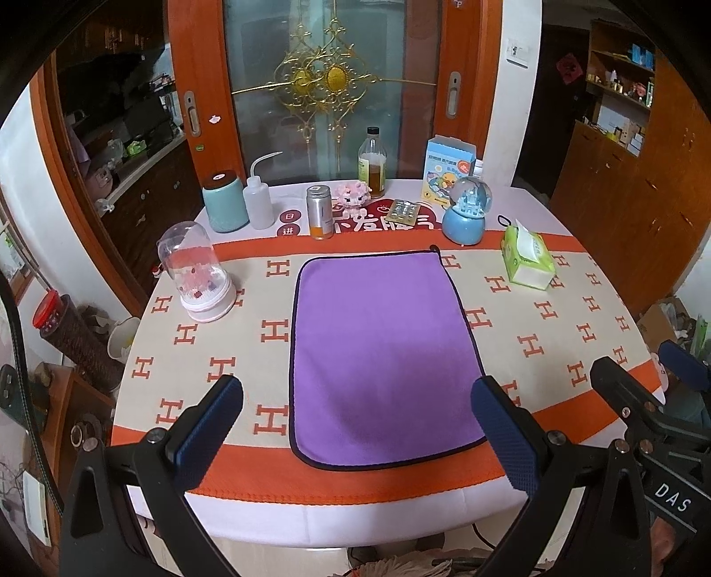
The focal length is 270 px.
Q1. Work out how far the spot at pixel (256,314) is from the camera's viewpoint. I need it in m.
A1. 0.456

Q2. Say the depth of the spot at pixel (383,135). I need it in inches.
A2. 29.5

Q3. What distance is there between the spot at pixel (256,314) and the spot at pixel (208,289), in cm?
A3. 9.9

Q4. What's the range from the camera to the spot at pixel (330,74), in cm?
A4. 56.9

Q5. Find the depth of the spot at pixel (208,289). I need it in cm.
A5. 43.0

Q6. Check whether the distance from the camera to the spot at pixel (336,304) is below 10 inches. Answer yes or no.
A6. No.

